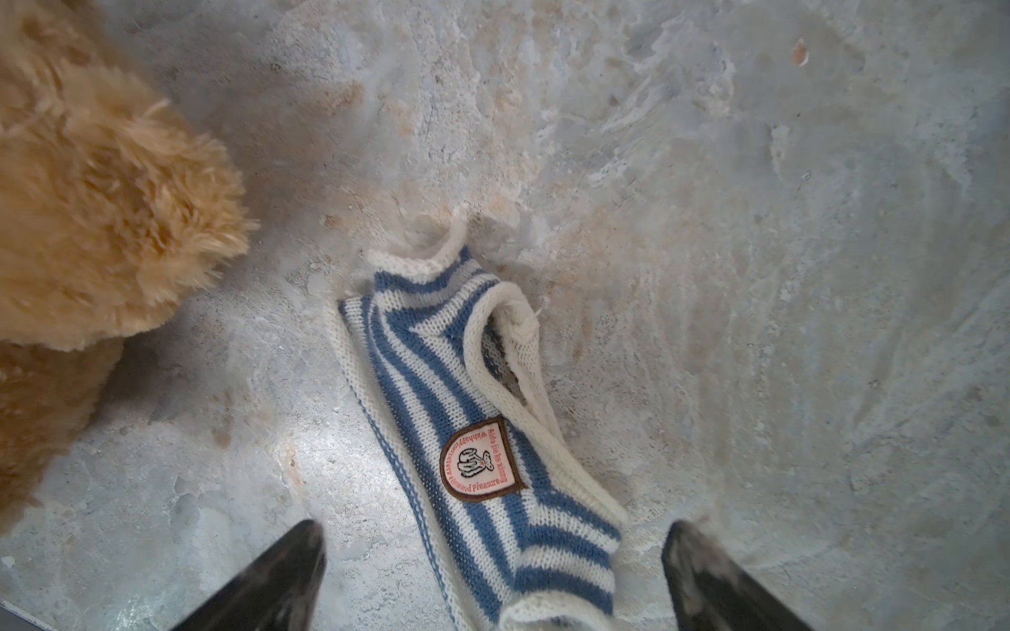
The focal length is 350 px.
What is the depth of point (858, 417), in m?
0.166
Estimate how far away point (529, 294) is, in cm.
18.0
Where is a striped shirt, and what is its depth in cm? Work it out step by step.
Position in the image: (437, 382)
Opposite edges: (400, 482), (553, 415)
Size in pixels = √((553 - 400)² + (482 - 415)²) = 167 px
True size ≈ 7.7 cm
Depth = focal length × true size / size in pixels = 350 × 7.7 / 167 = 16.1 cm
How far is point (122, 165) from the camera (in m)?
0.113
